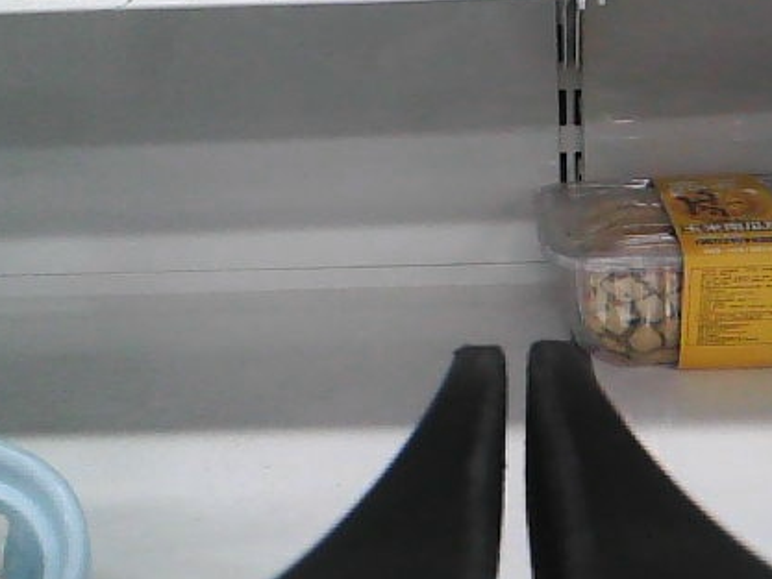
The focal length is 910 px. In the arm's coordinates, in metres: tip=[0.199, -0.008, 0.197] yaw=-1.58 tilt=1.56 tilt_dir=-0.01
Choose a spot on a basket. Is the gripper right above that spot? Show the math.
Basket: at (4, 507)
Going straight down, the gripper lands at: (510, 414)
Error right in the picture: about -0.206 m
Error up in the picture: about 0.192 m, after correcting for the viewing angle (in raw pixels, the point is below the landing spot)
Picture right, in the arm's axes = (cos(yaw), sin(yaw)) = (cos(-1.58), sin(-1.58)) = (-0.009, -1.000)
Picture up, in the arm's axes = (-sin(yaw), cos(yaw)) = (1.000, -0.009)
Move = error right * picture right + error up * picture up = -0.206 * (-0.009, -1.000) + 0.192 * (1.000, -0.009) = (0.194, 0.204) m
Goal = tip + move = (0.199, -0.008) + (0.194, 0.204) = (0.393, 0.196) m
Distance to move = sqrt(0.194^2 + 0.204^2) = 0.282 m
Lined up (within 0.02 m)? 0.282 >= 0.02, so no
